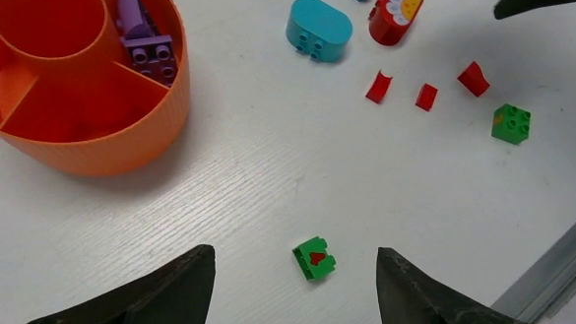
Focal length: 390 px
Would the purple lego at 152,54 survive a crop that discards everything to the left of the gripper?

No

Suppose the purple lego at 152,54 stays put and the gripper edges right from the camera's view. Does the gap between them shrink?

No

